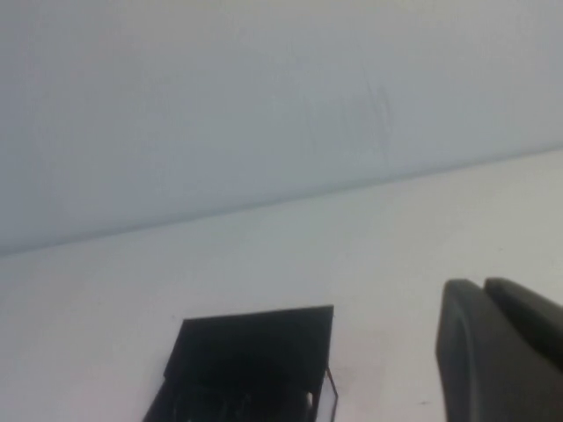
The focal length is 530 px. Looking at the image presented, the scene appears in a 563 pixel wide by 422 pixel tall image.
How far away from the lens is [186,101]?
807 millimetres

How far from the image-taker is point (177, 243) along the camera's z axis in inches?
34.87

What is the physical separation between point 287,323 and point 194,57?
0.44 metres

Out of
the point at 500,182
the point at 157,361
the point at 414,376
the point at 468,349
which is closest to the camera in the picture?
the point at 468,349

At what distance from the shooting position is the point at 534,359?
8.5 centimetres

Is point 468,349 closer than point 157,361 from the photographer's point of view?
Yes

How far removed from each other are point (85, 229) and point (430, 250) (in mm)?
634

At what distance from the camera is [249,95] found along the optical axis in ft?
2.58

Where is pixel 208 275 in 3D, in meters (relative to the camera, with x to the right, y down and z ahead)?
(-0.102, 0.075, 0.754)

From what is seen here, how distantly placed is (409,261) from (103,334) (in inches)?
15.86

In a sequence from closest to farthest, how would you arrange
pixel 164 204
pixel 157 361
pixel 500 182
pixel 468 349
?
pixel 468 349 < pixel 157 361 < pixel 500 182 < pixel 164 204

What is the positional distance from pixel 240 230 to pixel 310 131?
19.2 centimetres

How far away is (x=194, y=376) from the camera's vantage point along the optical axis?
19.87 inches

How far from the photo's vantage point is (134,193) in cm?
92.0

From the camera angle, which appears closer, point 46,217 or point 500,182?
point 500,182

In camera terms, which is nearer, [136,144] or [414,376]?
[414,376]

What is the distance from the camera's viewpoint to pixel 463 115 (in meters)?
0.76

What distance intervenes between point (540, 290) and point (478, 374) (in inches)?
19.73

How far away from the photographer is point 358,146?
0.81 metres

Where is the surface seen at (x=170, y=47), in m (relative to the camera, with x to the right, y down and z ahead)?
(-0.156, -0.249, 0.765)

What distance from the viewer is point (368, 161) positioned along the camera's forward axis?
2.692ft

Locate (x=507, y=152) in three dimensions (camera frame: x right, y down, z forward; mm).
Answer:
(330, -102, 782)

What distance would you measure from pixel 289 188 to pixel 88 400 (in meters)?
0.44
